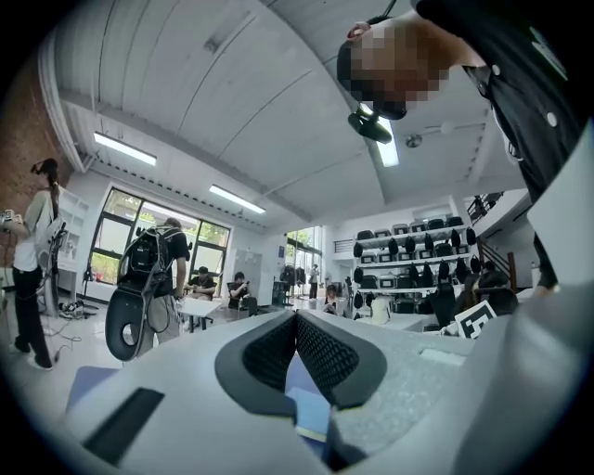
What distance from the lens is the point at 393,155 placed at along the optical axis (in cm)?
135.9

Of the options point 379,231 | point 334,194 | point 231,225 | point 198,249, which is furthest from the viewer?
point 231,225

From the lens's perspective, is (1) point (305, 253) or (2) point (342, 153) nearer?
(2) point (342, 153)

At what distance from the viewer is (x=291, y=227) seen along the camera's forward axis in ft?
14.208

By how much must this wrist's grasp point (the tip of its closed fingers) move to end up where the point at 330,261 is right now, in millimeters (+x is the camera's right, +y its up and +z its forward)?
(1697, -1063, 6666)

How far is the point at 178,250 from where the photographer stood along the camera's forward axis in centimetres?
92.7

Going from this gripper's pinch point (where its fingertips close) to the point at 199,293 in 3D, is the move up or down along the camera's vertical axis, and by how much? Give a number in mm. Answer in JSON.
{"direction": "down", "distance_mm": 1120}

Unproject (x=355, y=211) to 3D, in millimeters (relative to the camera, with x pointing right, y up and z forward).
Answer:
(1423, 639, 3176)

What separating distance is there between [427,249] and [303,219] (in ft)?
9.177

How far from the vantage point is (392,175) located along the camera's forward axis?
209.6 cm

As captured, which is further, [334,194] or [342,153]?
[334,194]

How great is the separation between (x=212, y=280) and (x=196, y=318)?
0.922 meters

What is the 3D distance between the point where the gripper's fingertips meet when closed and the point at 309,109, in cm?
192.6

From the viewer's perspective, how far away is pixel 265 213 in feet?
13.221

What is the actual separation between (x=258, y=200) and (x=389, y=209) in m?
3.061

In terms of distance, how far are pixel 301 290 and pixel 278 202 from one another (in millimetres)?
4165

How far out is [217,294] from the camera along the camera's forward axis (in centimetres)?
377.4

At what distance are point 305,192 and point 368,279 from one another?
212.1cm

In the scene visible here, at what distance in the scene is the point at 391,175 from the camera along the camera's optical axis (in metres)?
2.098

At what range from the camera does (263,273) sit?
4420mm

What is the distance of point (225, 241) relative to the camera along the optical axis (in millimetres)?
4216

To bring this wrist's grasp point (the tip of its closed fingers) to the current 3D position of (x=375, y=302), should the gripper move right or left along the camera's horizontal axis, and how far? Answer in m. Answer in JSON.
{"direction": "right", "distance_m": 0.995}

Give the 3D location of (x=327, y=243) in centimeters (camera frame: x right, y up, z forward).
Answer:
(149.1, -23.8, 669.6)

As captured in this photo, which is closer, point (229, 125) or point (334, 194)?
point (229, 125)

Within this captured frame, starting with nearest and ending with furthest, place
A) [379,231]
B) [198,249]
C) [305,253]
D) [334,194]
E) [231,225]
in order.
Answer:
[379,231], [334,194], [198,249], [231,225], [305,253]

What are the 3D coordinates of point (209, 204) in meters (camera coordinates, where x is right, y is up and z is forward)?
(-2.450, 0.963, 3.533)

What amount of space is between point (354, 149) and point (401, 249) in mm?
1816
